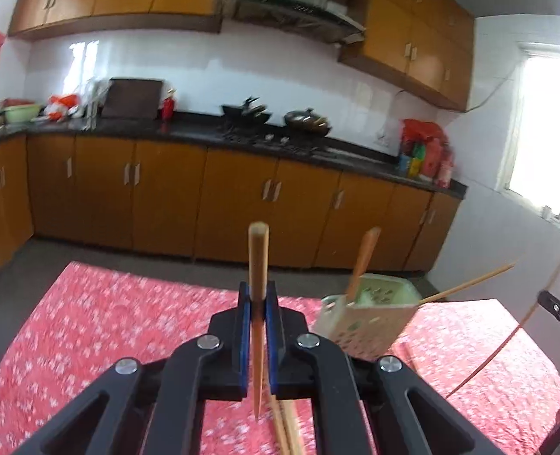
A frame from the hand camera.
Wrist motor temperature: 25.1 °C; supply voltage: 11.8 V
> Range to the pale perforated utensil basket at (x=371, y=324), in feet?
1.0
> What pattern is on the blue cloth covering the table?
The cloth is pinkish-red, with a pale floral pattern.
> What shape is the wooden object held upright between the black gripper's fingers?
It is a long, thin, straight stick.
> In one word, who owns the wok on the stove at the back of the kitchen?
Unknown
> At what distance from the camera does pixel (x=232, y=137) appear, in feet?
4.6
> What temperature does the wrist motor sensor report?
The wrist motor temperature is 25.1 °C.
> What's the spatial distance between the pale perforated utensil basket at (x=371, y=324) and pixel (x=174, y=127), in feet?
4.9
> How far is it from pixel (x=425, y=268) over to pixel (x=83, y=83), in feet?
10.3
